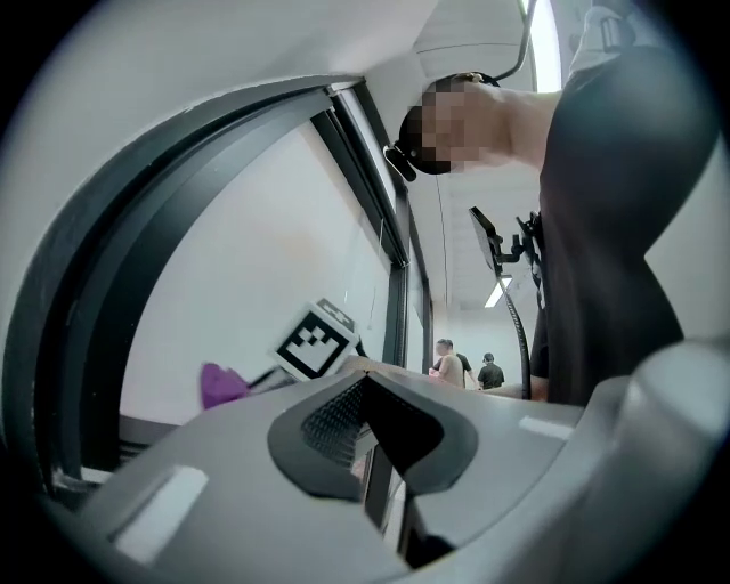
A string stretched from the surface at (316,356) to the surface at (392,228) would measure 74.6 cm.
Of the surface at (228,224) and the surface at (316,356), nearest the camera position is the surface at (316,356).
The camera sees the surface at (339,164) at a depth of 50.8 cm.
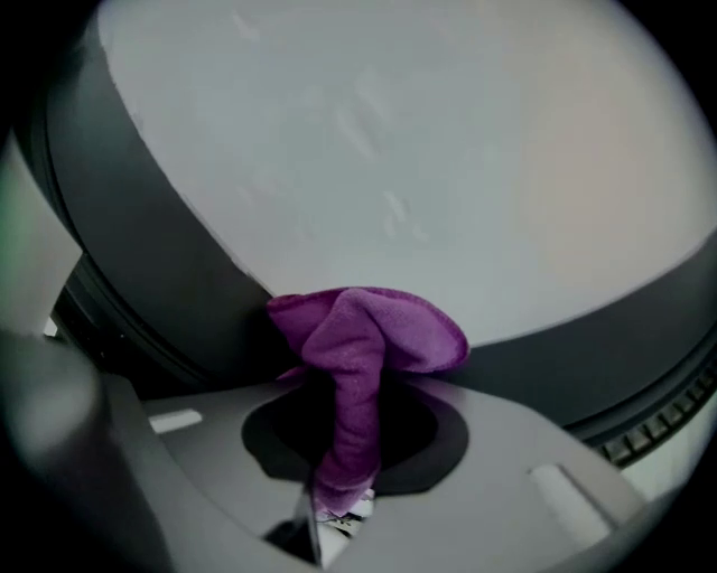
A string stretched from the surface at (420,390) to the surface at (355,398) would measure 3.3 cm.
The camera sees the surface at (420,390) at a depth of 7.1 cm.
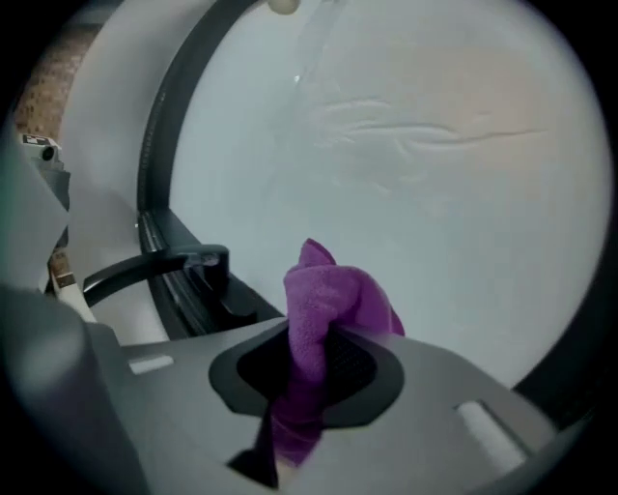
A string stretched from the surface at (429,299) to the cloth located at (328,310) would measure 8.8 cm.
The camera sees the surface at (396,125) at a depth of 8.7 cm.
